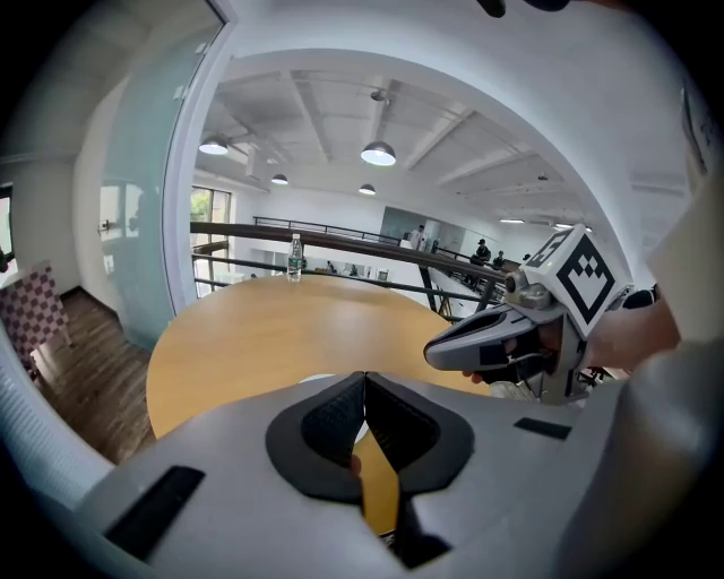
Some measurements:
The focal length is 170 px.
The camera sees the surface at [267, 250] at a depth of 5.32 meters.
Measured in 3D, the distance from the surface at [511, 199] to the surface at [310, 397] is 7.59 meters.
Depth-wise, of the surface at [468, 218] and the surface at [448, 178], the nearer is the surface at [448, 178].
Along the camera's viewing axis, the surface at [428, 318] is 0.68 meters out.
